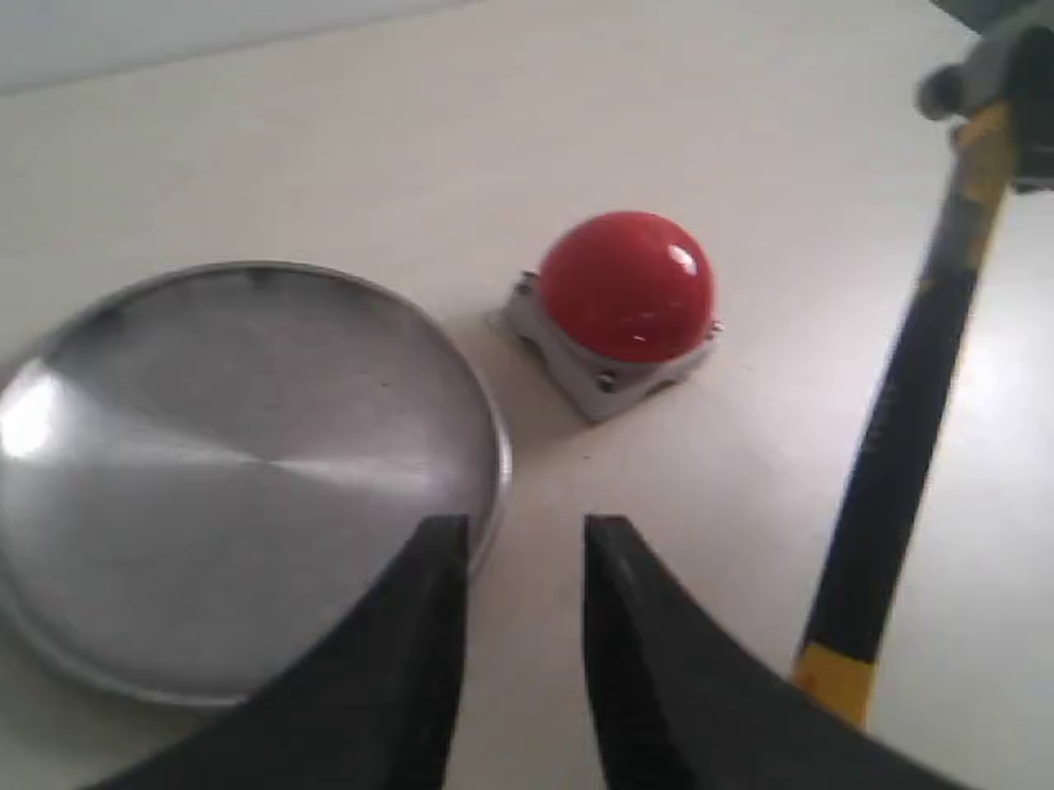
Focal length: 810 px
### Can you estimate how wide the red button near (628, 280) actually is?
Approx. 8.3 cm

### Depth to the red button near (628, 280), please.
Approx. 37.1 cm

